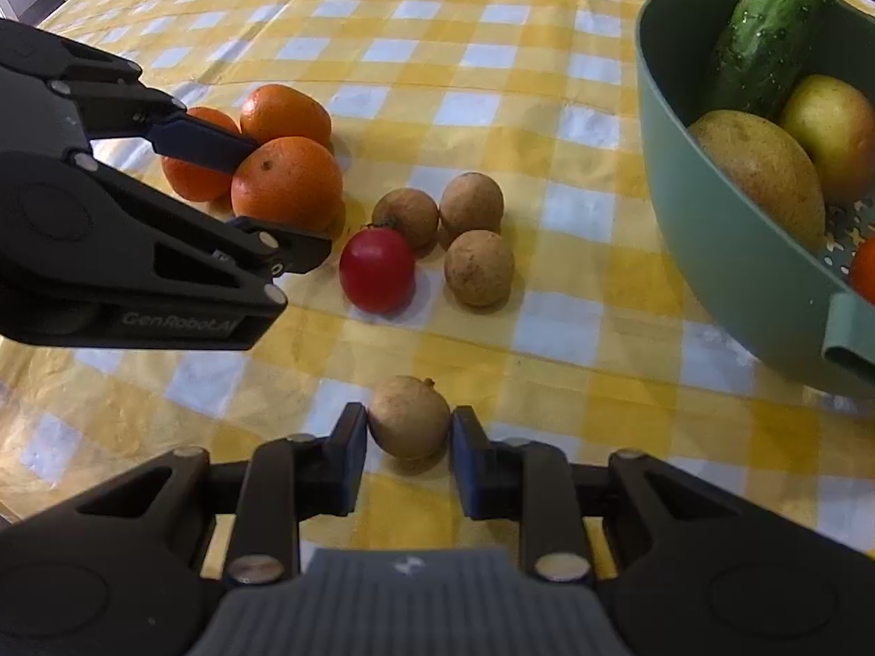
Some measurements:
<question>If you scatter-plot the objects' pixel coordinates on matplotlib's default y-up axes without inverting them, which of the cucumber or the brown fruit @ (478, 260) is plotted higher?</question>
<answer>the brown fruit</answer>
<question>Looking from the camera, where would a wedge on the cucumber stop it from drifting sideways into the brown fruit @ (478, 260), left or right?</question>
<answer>left</answer>
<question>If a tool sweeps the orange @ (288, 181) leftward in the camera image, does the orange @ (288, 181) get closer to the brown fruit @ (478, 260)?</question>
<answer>no</answer>
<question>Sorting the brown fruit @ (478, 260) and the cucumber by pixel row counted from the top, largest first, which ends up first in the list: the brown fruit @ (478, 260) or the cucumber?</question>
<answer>the brown fruit</answer>
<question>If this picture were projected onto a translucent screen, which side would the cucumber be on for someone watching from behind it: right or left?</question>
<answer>left</answer>
